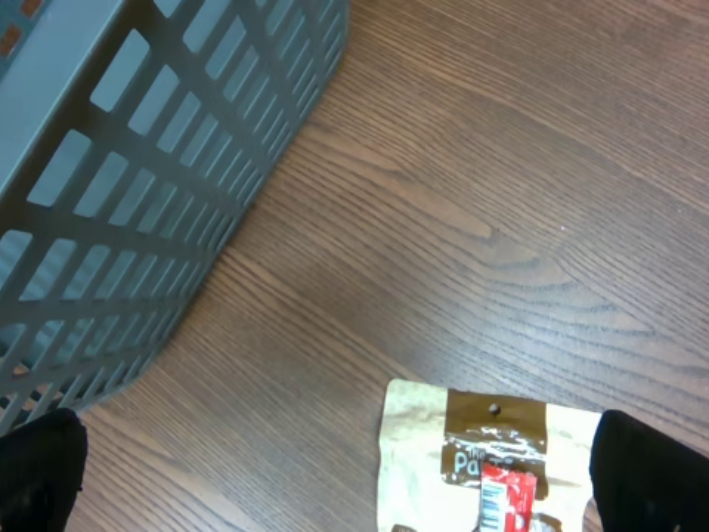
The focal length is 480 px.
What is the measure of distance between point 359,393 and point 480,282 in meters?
0.124

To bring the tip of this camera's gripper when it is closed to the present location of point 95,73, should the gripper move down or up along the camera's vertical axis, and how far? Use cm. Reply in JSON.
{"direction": "up", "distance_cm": 8.8}

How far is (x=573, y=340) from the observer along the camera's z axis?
358 millimetres

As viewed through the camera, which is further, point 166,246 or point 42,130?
point 166,246

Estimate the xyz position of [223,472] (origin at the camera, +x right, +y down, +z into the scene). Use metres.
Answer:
(-0.102, 0.161, 0.369)

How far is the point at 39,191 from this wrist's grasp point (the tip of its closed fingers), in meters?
0.125

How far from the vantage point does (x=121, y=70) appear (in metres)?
0.158

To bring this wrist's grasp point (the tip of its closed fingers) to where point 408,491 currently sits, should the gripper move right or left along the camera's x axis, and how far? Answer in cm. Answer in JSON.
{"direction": "right", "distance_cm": 4.3}

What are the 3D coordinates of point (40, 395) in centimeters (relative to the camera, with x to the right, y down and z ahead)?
(-14.9, 6.1, 21.9)

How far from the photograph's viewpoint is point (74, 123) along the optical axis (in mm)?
136

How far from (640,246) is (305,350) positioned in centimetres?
26.3

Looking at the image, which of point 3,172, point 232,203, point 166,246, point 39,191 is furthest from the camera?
point 232,203

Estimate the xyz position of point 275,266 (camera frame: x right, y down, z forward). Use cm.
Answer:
(-6.3, 0.1, 38.0)

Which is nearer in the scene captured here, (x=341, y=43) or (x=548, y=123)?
(x=341, y=43)

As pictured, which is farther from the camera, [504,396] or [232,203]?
[504,396]

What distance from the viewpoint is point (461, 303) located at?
0.367 metres

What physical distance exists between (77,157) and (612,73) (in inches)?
15.04

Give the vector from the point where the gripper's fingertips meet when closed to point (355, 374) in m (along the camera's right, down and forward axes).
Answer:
(0.005, 0.049, 0.272)

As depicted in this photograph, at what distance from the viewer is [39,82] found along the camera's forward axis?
0.409 feet

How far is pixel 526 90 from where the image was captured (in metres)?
0.380

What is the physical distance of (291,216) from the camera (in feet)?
1.257

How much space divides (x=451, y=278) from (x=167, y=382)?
0.239 metres

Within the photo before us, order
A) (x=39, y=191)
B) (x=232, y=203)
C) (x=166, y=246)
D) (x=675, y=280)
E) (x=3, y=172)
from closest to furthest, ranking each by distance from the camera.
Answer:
(x=3, y=172) < (x=39, y=191) < (x=166, y=246) < (x=232, y=203) < (x=675, y=280)

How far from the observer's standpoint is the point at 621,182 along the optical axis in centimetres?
36.7

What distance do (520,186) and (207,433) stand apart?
12.21 inches

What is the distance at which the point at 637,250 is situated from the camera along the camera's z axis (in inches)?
14.23

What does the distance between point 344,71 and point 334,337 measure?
21.6 cm
